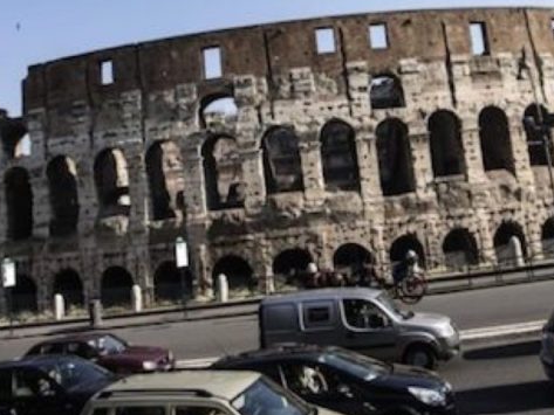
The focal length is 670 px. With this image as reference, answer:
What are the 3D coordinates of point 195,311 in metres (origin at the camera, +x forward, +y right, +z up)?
(26.25, -3.11, -4.01)

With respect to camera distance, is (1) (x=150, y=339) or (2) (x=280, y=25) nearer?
(1) (x=150, y=339)

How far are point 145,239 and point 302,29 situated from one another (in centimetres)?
1197

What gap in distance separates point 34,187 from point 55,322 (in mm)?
7841

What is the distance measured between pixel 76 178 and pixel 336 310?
2308 cm

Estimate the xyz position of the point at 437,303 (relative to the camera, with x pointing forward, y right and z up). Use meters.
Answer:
(20.04, 4.91, -2.92)

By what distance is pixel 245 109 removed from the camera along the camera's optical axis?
30.5m

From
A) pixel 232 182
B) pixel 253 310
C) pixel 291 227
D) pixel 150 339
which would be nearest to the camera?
pixel 150 339

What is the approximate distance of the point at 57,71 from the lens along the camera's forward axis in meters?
33.2

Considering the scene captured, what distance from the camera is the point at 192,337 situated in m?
19.4

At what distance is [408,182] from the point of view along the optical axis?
1253 inches

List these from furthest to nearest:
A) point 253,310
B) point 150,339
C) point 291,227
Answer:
point 291,227 → point 253,310 → point 150,339

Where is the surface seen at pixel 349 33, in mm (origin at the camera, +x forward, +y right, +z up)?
(30642, 3399, 8109)

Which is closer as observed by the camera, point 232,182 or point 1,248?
point 1,248

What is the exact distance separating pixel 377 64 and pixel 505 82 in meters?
6.23

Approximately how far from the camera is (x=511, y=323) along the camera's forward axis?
1483 centimetres

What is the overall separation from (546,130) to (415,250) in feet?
25.3

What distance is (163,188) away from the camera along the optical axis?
33031mm

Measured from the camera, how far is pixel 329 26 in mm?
30689

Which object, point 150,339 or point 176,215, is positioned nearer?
point 150,339

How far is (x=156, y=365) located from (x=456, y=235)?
2001 centimetres

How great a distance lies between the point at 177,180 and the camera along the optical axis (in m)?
37.4

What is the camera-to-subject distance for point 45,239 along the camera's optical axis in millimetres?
32619
